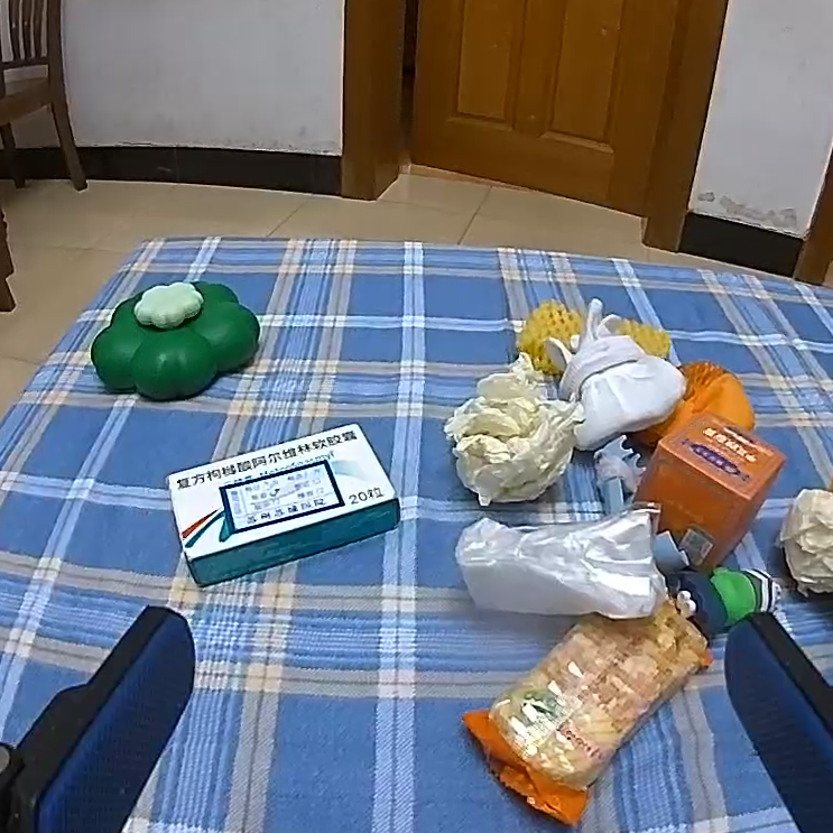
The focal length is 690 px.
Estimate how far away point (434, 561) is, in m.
0.275
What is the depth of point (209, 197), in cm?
194.3
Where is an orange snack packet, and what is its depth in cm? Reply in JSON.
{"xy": [562, 721], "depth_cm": 20.1}
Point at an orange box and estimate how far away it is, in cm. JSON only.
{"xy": [711, 473], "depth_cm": 25.3}
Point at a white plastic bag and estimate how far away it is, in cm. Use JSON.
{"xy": [574, 564], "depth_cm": 22.8}
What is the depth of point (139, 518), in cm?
27.8
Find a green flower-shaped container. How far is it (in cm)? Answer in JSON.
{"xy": [176, 362], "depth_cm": 33.1}
